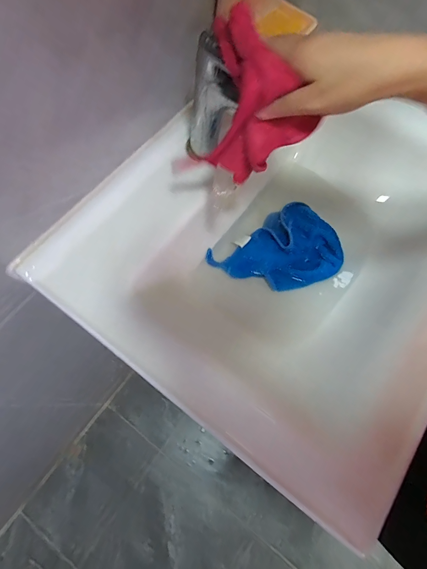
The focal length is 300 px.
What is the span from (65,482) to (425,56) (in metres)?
1.291

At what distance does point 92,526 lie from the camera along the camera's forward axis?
0.963 m

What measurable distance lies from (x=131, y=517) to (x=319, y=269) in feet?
3.347

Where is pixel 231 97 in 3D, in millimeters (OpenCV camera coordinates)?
(20, -206, 334)

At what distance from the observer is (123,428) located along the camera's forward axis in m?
1.055

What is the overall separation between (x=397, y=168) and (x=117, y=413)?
107.3 cm

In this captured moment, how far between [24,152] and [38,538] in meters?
1.178

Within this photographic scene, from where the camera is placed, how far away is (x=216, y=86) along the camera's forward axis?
33.5 centimetres

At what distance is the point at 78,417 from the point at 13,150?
978 mm

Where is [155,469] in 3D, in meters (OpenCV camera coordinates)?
(-0.197, 0.630, 1.031)

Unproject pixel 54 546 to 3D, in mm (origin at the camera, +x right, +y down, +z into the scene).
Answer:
(-491, 809, 937)

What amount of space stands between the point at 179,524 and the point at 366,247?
3.365 ft

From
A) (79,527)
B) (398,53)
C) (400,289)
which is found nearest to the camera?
(398,53)

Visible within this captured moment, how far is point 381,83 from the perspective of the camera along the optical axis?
23.3 cm

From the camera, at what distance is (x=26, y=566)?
0.910 meters

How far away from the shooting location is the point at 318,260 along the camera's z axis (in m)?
0.505

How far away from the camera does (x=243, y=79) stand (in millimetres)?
277

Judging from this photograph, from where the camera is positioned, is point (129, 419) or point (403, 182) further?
point (129, 419)

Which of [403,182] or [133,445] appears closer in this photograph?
[403,182]

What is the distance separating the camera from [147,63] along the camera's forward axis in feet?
1.233

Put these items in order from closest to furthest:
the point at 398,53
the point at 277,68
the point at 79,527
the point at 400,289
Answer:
the point at 398,53 < the point at 277,68 < the point at 400,289 < the point at 79,527

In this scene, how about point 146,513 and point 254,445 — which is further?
point 146,513

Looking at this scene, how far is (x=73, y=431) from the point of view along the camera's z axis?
1.034 metres
